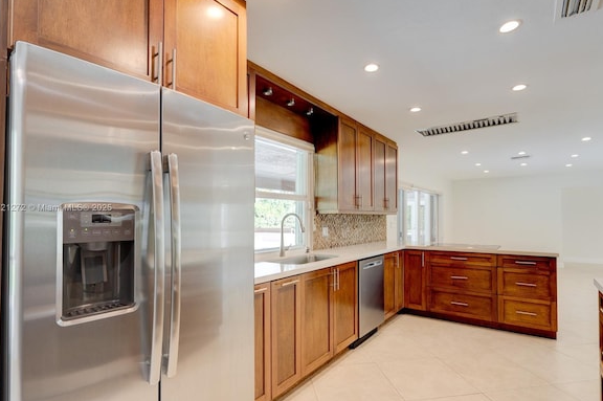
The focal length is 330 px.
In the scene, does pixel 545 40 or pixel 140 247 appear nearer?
pixel 140 247

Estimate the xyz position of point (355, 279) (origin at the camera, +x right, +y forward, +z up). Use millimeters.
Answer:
(508, 3054, -738)

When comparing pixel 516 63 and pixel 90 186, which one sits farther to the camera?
pixel 516 63

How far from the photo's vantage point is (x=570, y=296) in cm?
497

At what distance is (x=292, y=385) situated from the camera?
2283mm

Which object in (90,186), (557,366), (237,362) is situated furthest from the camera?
(557,366)

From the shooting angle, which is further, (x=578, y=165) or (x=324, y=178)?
(x=578, y=165)

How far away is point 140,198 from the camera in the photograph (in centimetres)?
115

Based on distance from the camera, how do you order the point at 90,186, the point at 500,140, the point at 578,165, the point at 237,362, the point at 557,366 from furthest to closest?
1. the point at 578,165
2. the point at 500,140
3. the point at 557,366
4. the point at 237,362
5. the point at 90,186

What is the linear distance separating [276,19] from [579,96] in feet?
9.37

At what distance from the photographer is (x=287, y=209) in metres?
3.29

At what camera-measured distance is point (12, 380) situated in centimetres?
89

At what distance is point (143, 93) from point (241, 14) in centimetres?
83

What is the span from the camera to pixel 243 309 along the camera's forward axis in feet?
5.10

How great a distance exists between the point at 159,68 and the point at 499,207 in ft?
31.0

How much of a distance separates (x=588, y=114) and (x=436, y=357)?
3.00 metres

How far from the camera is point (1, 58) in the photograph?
969 millimetres

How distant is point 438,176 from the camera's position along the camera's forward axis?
8227mm

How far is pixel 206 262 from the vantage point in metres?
1.37

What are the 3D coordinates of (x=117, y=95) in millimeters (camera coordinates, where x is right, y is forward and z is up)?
(-605, 1119, 345)

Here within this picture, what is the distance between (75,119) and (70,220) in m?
0.30

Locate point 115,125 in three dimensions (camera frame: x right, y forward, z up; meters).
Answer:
(-0.60, 1.10, 0.24)

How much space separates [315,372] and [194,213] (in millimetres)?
1933
